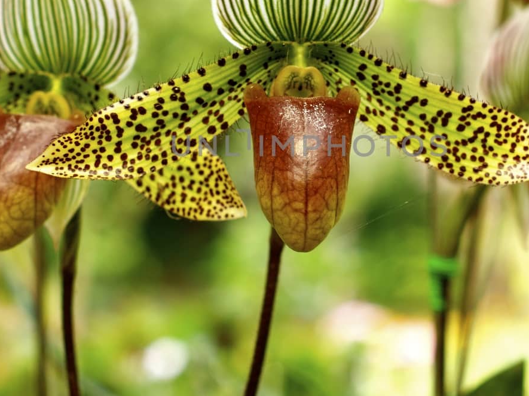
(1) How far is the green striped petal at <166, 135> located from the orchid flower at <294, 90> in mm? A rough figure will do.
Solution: 29 millimetres
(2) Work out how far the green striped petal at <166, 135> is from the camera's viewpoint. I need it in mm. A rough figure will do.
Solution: 247 millimetres
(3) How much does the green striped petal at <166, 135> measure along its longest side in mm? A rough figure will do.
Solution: 59 millimetres
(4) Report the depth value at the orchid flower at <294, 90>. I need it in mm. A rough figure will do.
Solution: 252 millimetres
